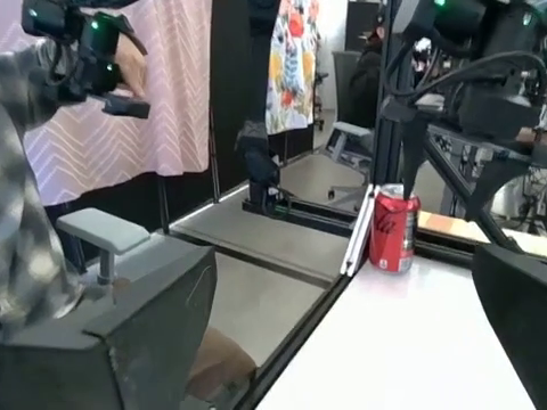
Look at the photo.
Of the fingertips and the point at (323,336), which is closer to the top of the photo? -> the fingertips
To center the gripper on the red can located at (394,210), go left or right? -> right
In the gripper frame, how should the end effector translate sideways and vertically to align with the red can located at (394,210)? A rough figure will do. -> 10 centimeters to the right / 13 centimeters down
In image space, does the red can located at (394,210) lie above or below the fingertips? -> above
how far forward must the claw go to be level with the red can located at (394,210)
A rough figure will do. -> 38 centimeters
